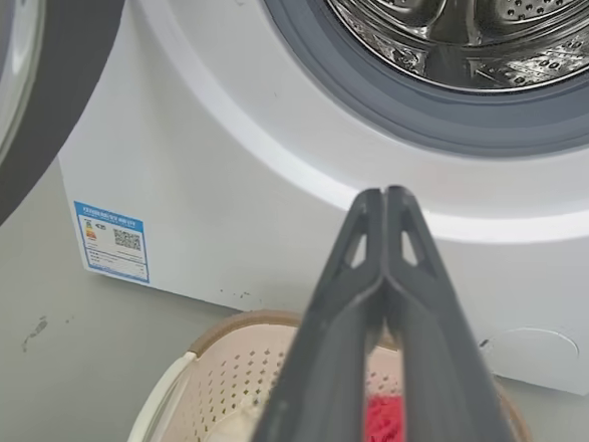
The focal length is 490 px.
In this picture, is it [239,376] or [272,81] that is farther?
[239,376]

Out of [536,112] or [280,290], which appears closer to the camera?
[536,112]

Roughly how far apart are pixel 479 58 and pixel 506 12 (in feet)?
0.251

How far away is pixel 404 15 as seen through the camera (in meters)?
0.700

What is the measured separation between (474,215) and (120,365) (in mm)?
396

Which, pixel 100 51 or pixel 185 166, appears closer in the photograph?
pixel 100 51

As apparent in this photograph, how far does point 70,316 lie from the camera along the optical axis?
23.75 inches

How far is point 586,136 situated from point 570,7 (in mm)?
399

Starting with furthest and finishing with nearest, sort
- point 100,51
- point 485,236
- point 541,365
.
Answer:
point 541,365 > point 485,236 > point 100,51

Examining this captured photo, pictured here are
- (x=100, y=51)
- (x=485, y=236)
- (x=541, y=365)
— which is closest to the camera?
(x=100, y=51)

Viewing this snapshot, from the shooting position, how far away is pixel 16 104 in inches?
7.44

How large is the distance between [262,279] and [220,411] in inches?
5.05

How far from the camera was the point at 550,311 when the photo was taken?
466 millimetres

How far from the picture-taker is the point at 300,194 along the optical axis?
43.3cm

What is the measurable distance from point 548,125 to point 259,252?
0.295 metres

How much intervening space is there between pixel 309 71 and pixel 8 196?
0.203 m

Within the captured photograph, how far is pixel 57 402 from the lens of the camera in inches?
21.38

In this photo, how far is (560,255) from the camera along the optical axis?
1.333ft

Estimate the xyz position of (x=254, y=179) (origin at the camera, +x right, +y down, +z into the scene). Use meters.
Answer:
(-0.033, -0.036, 0.434)

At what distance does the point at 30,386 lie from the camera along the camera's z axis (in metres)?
0.552

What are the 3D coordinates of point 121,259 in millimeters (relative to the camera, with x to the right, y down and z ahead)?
(-179, 39, 575)

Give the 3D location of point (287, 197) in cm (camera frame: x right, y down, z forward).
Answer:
(-0.6, -2.1, 44.1)

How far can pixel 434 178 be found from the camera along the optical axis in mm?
409
